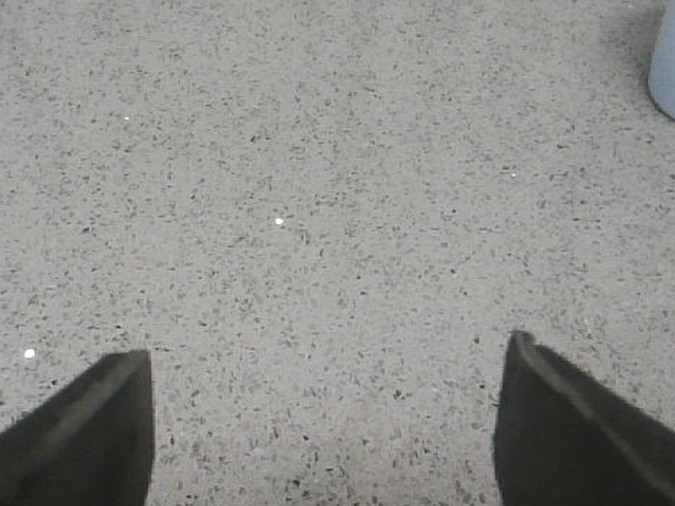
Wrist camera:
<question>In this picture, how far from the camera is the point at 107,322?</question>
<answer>11 inches</answer>
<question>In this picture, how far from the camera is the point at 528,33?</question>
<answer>15 inches</answer>
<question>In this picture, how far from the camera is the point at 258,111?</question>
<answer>14 inches</answer>
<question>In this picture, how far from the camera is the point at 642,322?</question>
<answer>12 inches</answer>
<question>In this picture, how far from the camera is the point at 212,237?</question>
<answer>12 inches</answer>
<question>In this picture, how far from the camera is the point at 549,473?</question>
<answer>4 inches</answer>
